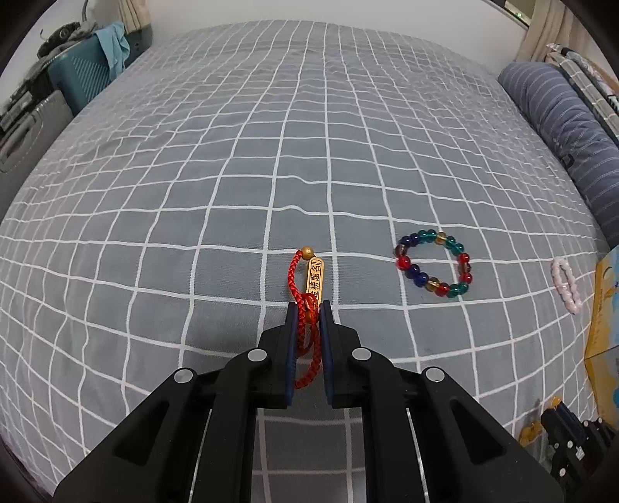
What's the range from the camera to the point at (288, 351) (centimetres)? 7.7 centimetres.
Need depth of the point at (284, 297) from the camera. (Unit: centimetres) 14.9 centimetres.
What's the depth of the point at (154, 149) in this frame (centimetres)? 23.3 centimetres.
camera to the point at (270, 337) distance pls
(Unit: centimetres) 8.5 centimetres.
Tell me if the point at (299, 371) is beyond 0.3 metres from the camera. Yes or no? No.
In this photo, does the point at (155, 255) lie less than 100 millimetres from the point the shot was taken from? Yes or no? No.
